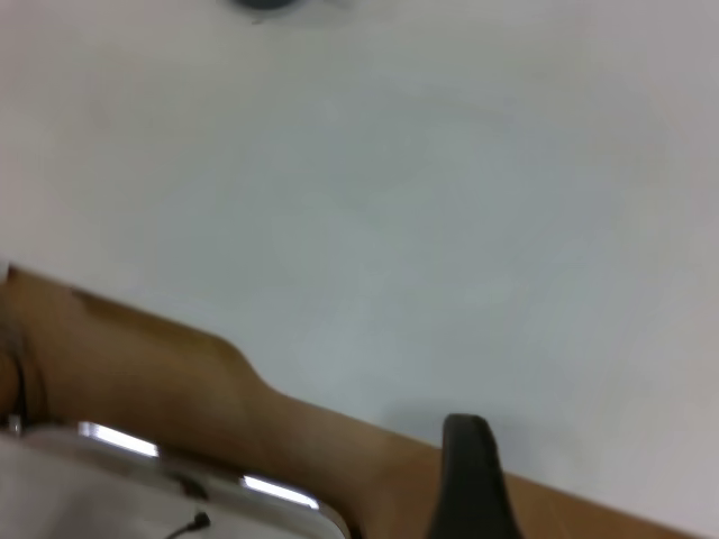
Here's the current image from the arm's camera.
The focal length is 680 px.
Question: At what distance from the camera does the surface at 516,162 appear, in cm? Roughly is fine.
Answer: Close to 54 centimeters.

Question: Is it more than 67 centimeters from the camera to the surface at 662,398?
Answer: no

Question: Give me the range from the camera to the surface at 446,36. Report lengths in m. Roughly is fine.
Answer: 0.56 meters.

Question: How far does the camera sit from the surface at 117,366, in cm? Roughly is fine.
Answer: Around 55 centimeters.

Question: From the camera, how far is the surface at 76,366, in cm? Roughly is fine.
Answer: I'd say 55 centimeters.

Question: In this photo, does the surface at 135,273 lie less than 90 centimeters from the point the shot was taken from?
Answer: yes

